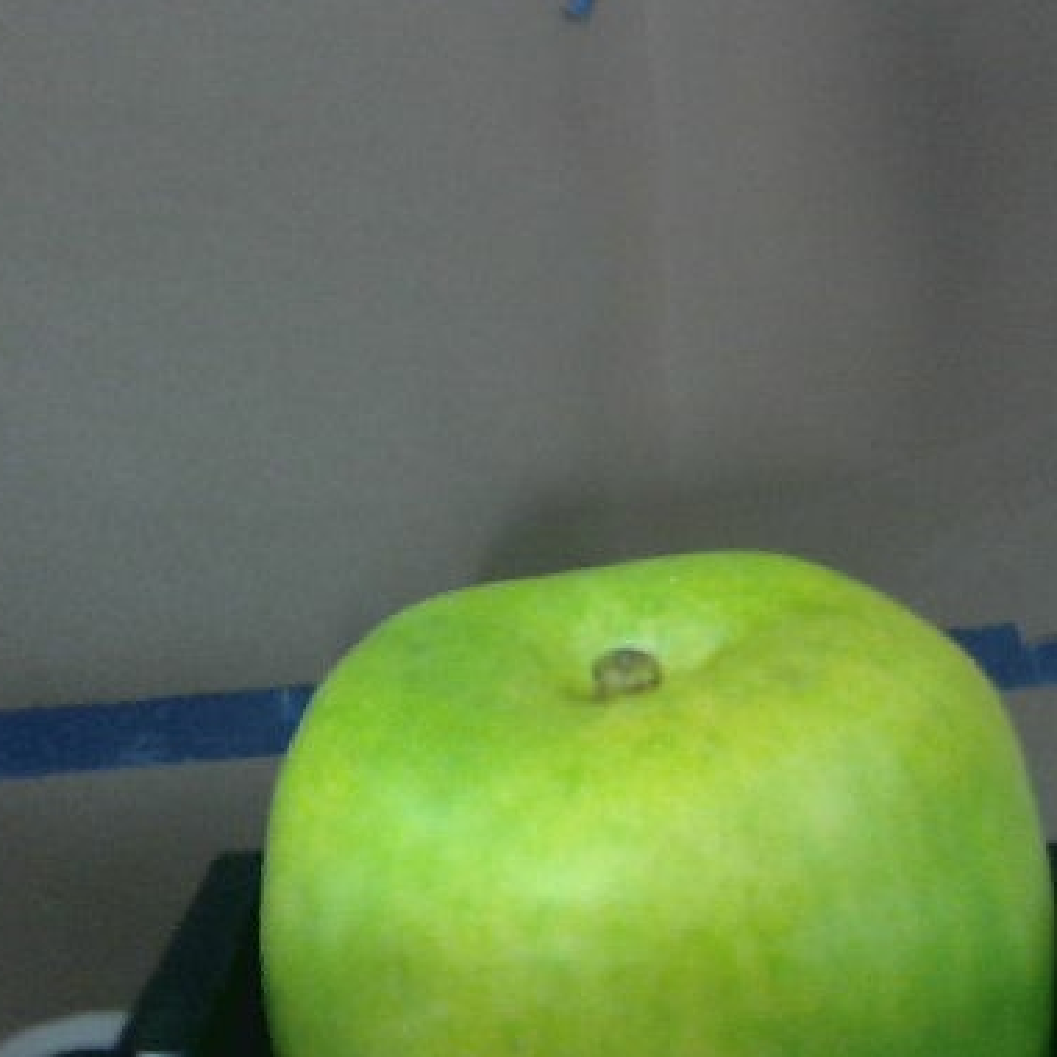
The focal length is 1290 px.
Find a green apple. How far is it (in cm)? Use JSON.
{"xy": [657, 819], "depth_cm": 12.5}
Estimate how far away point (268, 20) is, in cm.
18.6
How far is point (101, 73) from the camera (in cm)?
18.5
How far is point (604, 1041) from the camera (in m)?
0.119
